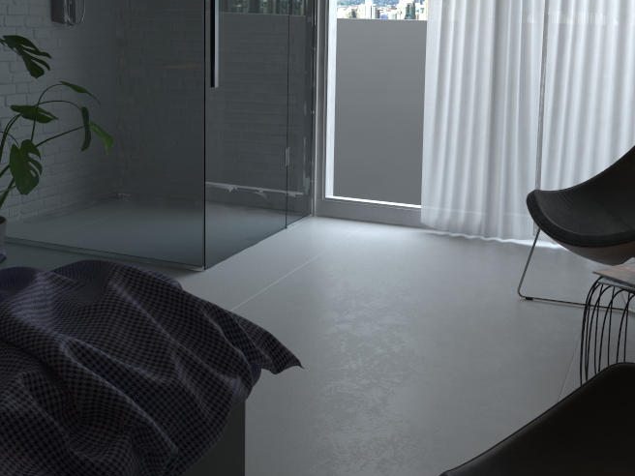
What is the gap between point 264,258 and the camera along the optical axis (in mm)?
4108

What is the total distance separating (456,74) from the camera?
4.38 metres

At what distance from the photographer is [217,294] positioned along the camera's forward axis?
11.8 feet

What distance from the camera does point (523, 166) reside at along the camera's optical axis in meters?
4.32

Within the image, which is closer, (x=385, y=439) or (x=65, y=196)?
(x=385, y=439)

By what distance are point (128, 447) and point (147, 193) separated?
103 inches

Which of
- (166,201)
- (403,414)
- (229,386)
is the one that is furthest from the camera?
(166,201)

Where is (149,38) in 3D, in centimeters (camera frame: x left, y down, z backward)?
(75, -89, -374)

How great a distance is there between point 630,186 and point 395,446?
182cm

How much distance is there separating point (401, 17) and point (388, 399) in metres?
2.51

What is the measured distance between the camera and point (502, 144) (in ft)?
14.4

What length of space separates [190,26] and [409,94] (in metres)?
1.44

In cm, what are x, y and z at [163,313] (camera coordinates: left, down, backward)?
(30, 15, -172)

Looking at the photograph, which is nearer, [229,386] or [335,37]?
[229,386]

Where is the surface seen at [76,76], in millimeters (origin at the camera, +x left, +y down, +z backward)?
(1120, -748, -3949)

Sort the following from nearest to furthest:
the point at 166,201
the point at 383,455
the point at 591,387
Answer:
the point at 591,387 → the point at 383,455 → the point at 166,201

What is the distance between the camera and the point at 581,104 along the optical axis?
13.5 ft

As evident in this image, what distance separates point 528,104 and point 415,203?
2.84ft

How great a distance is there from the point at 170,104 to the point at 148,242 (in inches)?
25.9

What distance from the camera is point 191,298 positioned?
1.72m

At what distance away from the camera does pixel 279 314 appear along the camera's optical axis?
3.38m

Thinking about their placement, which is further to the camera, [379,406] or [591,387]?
[379,406]

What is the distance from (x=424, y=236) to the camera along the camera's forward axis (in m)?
4.54
